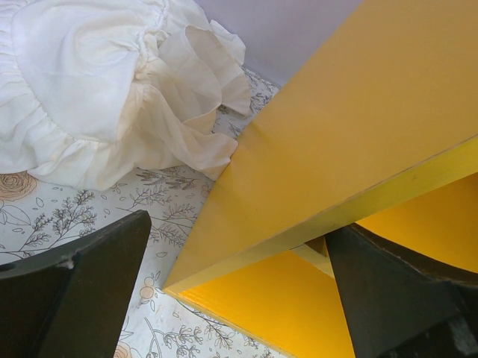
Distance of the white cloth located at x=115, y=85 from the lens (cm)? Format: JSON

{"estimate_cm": 23.7}

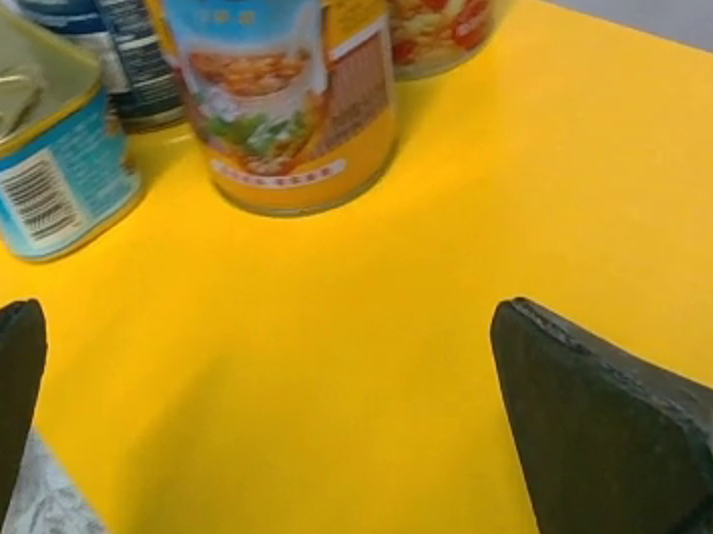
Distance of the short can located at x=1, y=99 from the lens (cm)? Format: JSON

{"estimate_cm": 23.8}

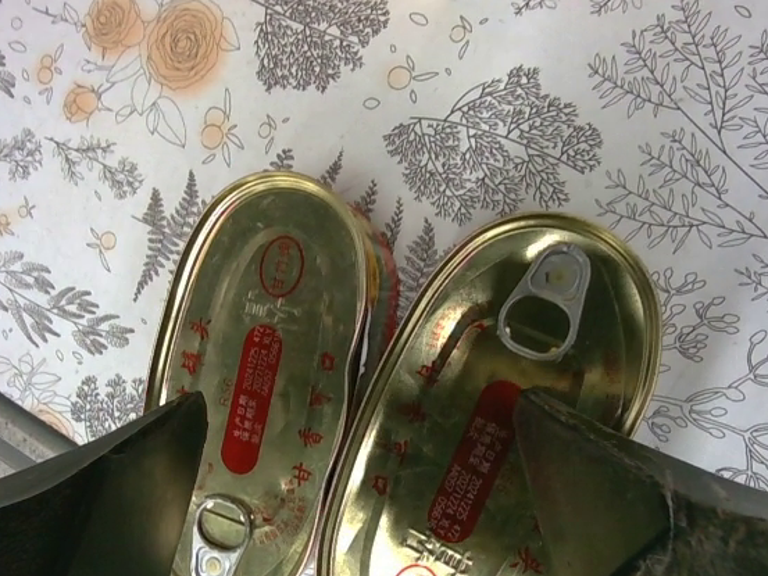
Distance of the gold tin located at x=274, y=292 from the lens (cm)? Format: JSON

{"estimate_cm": 17.4}

